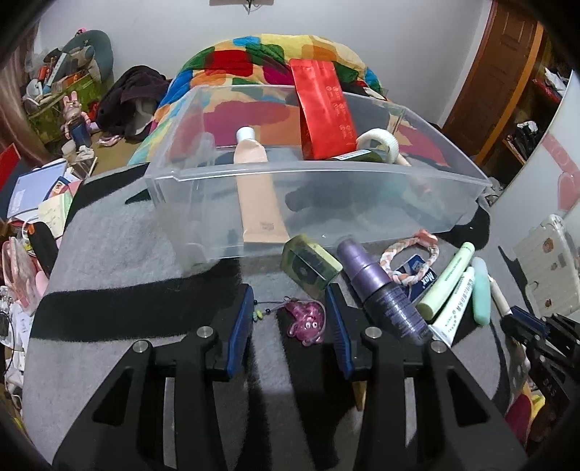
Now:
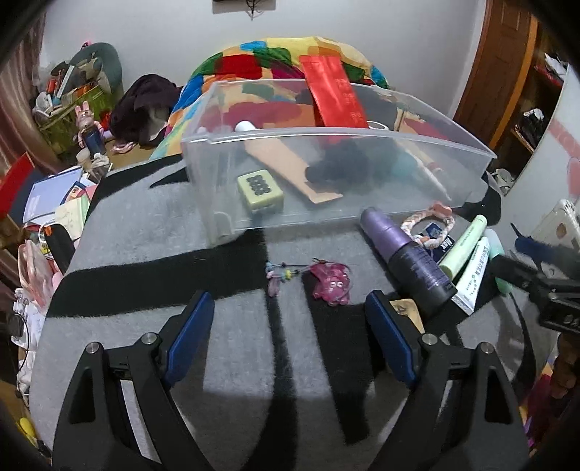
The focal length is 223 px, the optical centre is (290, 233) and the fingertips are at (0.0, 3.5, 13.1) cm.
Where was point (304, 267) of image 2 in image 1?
[280, 304]
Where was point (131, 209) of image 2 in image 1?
[106, 228]
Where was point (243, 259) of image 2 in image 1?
[216, 293]
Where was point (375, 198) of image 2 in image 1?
[355, 225]
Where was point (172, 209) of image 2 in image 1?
[146, 230]
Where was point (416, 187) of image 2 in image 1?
[403, 209]
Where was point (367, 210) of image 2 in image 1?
[345, 243]
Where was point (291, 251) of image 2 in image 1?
[267, 285]
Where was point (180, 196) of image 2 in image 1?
[155, 216]
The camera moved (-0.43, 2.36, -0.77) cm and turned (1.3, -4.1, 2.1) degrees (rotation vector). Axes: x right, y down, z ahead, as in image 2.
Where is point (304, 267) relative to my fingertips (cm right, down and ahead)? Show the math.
Same point in image 1: (280, 304)
Lens distortion: small
Corrected for the turn = (280, 304) rotated by (-1.3, 4.1, -2.1) degrees = (299, 310)
Disparity in y = 310 - 267 = 43 px
Pixels from centre = 310 - 233 = 77 px
Depth = (focal length × move down - pixels from centre × move ahead) / disparity = (223 × 2.36 - 77 × (-0.77)) / 43 = (526.28 - (-59.29)) / 43 = 585.57 / 43 = 13.6 cm
Right of the camera = (x - centre x) × depth / focal length = (304 - 290) × 13.6 / 223 = 0.9 cm
Down from the camera = (y - centre y) × depth / focal length = (267 - 233) × 13.6 / 223 = 2.1 cm
From the fingertips = (right, down, depth) - fingertips = (0.9, 2.1, 13.6) - (0.0, 3.5, 13.1) = (0.9, -1.4, 0.5) cm
Between the fingers? maybe
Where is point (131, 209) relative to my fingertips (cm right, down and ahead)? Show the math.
Same point in image 1: (106, 228)
Lens distortion: too large to triangulate
Depth ≈ 15.3 cm
Right of the camera ≈ -13.4 cm
Down from the camera ≈ -2.0 cm
From the fingertips = (right, down, depth) - fingertips = (-13.4, -2.0, 15.3) - (0.0, 3.5, 13.1) = (-13.4, -5.5, 2.2) cm
Between the fingers? no
